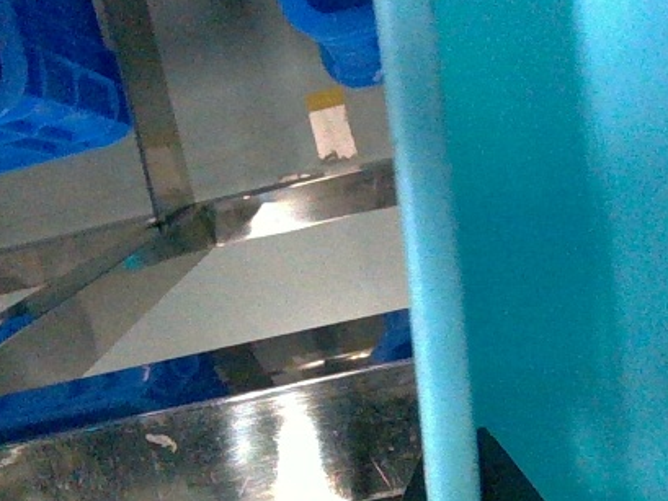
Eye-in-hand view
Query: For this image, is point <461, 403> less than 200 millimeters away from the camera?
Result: yep
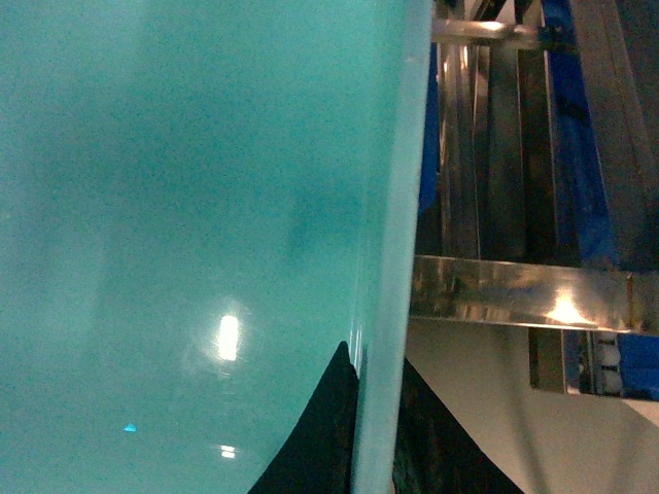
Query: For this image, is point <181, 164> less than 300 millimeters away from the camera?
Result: yep
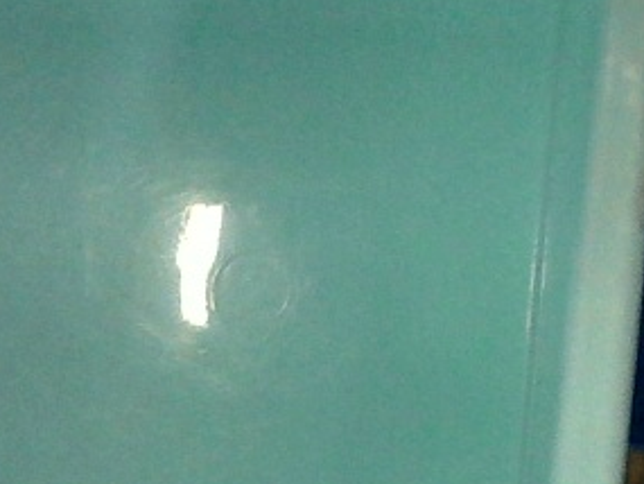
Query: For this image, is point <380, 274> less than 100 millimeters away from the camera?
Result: nope
